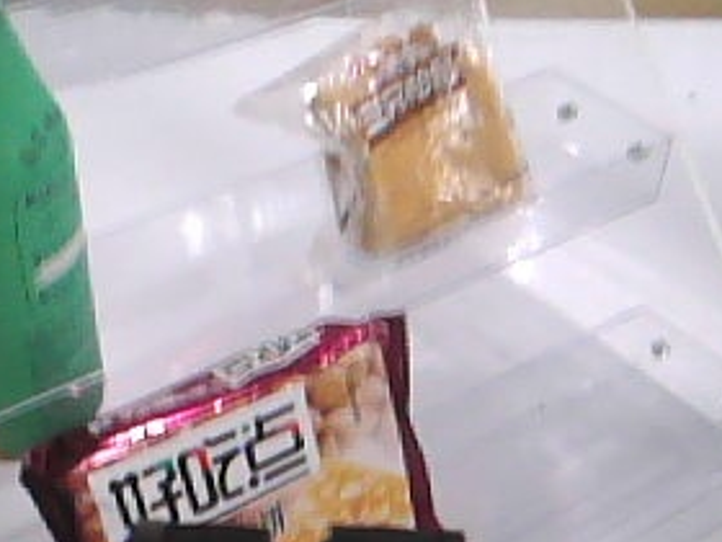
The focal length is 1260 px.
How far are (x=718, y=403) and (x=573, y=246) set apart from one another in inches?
5.46

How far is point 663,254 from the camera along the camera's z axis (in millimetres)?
699

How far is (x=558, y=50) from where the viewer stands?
2.918ft

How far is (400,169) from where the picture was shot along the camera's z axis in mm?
485

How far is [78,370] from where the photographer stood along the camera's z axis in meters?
0.42

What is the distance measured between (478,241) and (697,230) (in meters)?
0.25

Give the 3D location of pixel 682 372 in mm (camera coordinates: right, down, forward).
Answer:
(155, 50, 619)

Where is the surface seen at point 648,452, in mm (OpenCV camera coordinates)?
(130, 82, 576)

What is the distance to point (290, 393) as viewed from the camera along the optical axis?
419 millimetres

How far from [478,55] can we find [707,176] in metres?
0.30

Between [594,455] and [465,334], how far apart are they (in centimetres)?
10.1

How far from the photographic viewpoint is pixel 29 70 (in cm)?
36.9

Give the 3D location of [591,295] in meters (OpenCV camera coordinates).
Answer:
(0.121, 0.013, 0.670)

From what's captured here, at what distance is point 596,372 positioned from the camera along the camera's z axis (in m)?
0.62

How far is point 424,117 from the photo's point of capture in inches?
19.31

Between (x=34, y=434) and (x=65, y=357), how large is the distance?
27 mm

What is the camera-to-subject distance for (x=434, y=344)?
63.6 cm

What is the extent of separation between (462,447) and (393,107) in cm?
17.5
